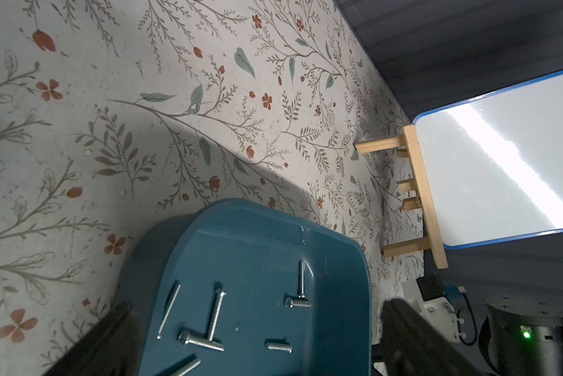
**If the hand keeps moving straight where it points, how far until the fingertips are level with the box located at (247, 240)?**
around 131 millimetres

**For alignment with the box located at (247, 240), what lateral step should the arm take?**
left: 8 millimetres

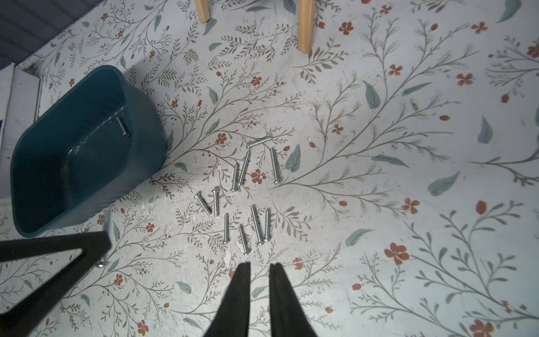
**If the hand keeps moving straight where it points, how far until the fingertips are level with the teal-blue rounded plastic storage box located at (146, 136)?**
around 174 millimetres

**For alignment with the teal-blue rounded plastic storage box located at (146, 136), what lateral step should the arm take?**
left: 154 millimetres

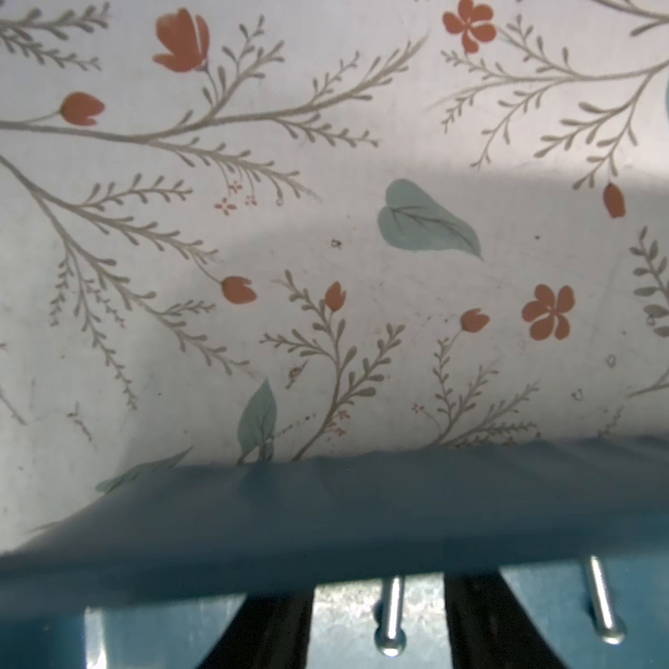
**For alignment with the screw located at (390, 616), what lateral step should the arm take?**
right: 5 millimetres

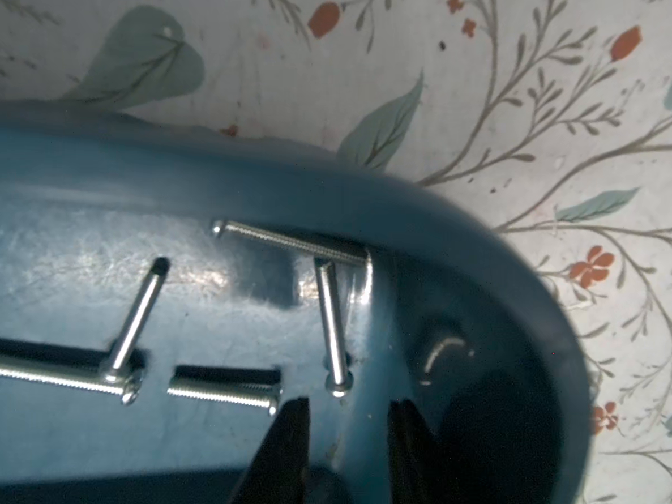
**For alignment with the longer screw located at (290, 242), what lateral step should the arm take?**
left: 18 millimetres

